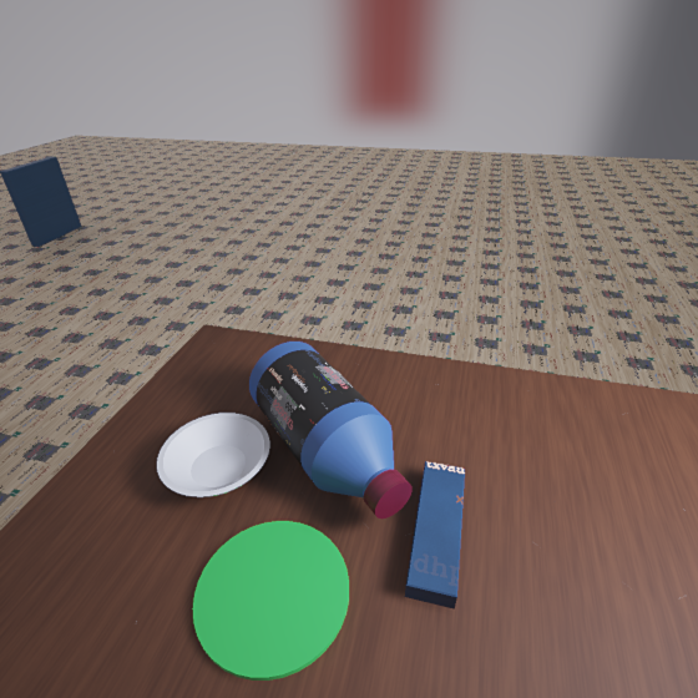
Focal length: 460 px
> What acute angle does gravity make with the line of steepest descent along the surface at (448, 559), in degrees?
90
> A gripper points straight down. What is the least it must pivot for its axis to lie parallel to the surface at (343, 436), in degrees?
50
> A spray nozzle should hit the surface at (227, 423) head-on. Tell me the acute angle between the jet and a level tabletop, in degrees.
41
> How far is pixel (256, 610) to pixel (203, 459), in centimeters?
13.0
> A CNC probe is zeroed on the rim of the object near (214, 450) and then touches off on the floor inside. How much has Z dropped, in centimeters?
1.7
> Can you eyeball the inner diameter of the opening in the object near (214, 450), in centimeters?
7.5
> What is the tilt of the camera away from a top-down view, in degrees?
55
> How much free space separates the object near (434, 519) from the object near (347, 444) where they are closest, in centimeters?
1.2
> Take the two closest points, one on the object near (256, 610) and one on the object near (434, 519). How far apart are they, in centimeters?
3.4
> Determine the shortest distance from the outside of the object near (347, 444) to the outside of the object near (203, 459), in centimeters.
0.6
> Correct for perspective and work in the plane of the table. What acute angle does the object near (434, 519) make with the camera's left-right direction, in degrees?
76
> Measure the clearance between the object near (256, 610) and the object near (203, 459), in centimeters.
2.8
